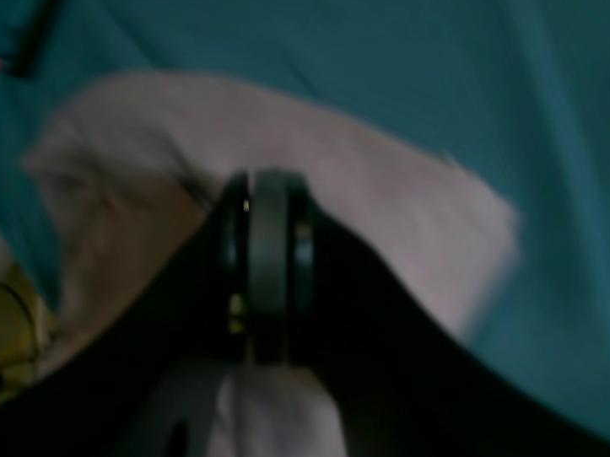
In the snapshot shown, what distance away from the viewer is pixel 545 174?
17.3 centimetres

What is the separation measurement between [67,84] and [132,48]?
0.231 ft

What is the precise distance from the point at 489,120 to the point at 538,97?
1.9 cm

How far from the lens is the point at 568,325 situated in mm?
157

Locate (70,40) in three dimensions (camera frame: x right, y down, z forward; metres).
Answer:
(-0.190, -0.152, 0.359)

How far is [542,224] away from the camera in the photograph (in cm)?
16.9

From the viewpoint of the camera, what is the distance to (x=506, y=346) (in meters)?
0.16

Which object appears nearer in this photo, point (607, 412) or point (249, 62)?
point (607, 412)

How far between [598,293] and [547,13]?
4.47 inches

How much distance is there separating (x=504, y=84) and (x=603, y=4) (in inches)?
1.79

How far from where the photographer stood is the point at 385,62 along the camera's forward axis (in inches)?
8.60

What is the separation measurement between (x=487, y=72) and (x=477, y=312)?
9.9 centimetres

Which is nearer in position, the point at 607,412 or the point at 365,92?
the point at 607,412

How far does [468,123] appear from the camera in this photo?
0.631 feet

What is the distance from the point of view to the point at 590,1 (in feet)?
0.61

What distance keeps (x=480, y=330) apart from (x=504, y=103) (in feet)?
0.30

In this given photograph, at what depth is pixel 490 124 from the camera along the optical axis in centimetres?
18.8

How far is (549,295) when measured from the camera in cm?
16.2

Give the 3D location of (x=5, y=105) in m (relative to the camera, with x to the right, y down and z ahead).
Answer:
(-0.255, -0.104, 0.376)

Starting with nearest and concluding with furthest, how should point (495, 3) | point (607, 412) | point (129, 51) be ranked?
point (607, 412) → point (495, 3) → point (129, 51)

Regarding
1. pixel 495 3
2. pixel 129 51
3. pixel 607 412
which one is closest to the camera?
pixel 607 412

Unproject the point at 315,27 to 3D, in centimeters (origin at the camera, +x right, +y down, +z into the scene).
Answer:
(0.5, -10.7, 24.4)
